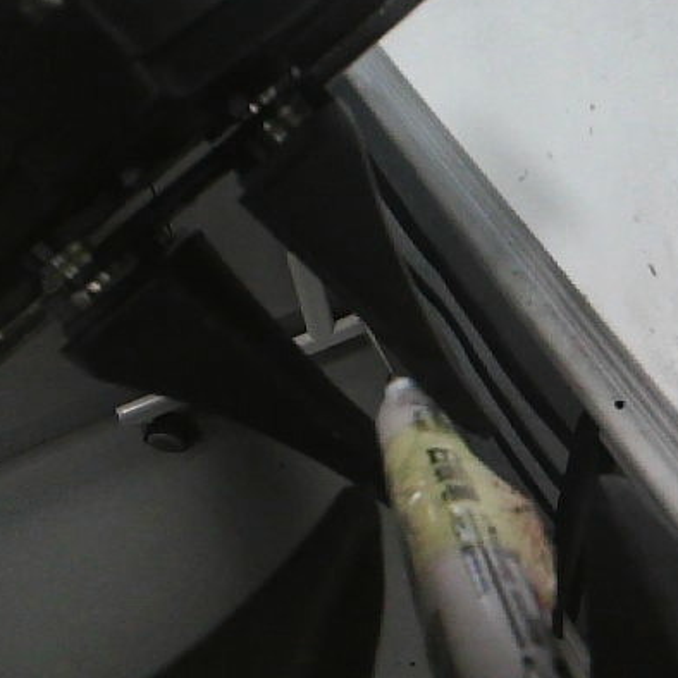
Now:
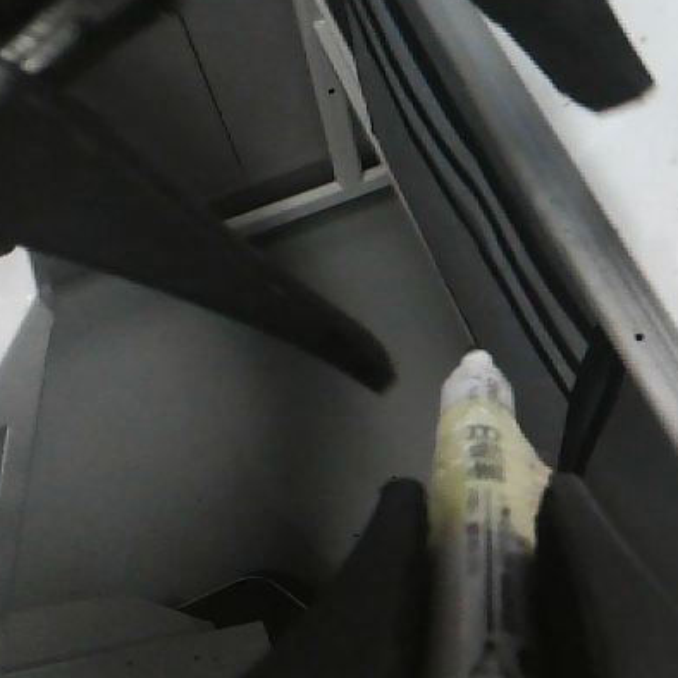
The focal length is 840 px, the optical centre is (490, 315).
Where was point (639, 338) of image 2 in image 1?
[620, 405]
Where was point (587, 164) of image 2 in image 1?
[548, 235]
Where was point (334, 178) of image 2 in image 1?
[306, 329]
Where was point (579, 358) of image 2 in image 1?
[561, 470]
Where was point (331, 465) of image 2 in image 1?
hidden
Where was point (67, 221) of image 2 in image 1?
moved
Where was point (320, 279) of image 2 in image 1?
hidden
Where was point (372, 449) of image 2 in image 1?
hidden
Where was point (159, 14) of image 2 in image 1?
moved
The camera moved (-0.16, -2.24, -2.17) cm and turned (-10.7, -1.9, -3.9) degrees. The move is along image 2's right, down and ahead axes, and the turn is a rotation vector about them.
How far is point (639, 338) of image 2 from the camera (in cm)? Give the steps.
In image 1: (620, 405)
Lens distortion: small
With the camera's turn undone = (620, 405) rotated by (10.7, 1.9, 3.9) degrees = (647, 257)
Parallax in y = 257 - 338 = -81 px
Pixels from centre = 257 - 315 = -58 px
Depth = (focal length * move down - pixels from centre * move ahead) / parallax = (840 * (-2.24) - (-58) * (-2.17)) / (-81) = (-1881.6 - 125.86) / (-81) = -2007.46 / (-81) = 24.8 cm
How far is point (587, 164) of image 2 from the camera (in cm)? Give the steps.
In image 1: (548, 235)
Lens distortion: small
With the camera's turn undone = (548, 235) rotated by (10.7, 1.9, 3.9) degrees = (590, 77)
Parallax in y = 77 - 164 = -87 px
Pixels from centre = 77 - 315 = -238 px
Depth = (focal length * move down - pixels from centre * move ahead) / parallax = (840 * (-2.24) - (-238) * (-2.17)) / (-87) = (-1881.6 - 516.46) / (-87) = -2398.06 / (-87) = 27.6 cm
